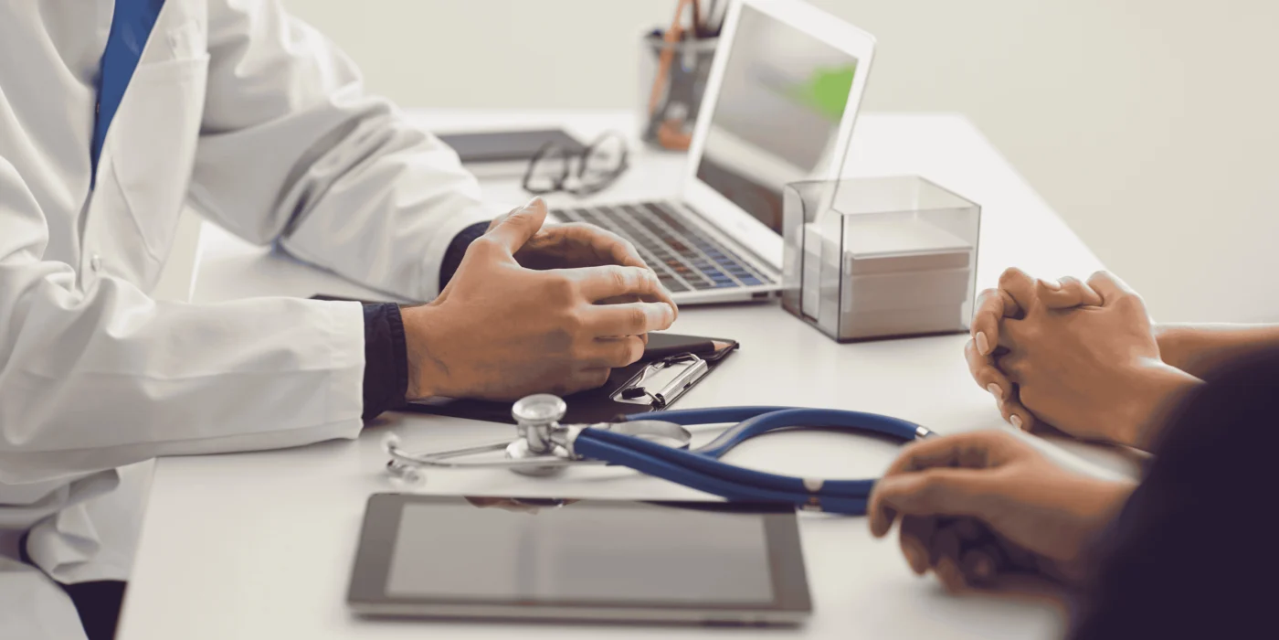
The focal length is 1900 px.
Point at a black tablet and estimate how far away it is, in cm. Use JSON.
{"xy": [581, 560], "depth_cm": 99.0}
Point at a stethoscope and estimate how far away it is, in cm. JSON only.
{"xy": [671, 451], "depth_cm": 104.1}
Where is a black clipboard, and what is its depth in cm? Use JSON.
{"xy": [604, 394], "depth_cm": 117.6}
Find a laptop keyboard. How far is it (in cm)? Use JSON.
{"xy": [669, 246], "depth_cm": 146.7}
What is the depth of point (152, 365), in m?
1.118
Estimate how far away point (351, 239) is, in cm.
142.3
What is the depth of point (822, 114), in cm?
138.4
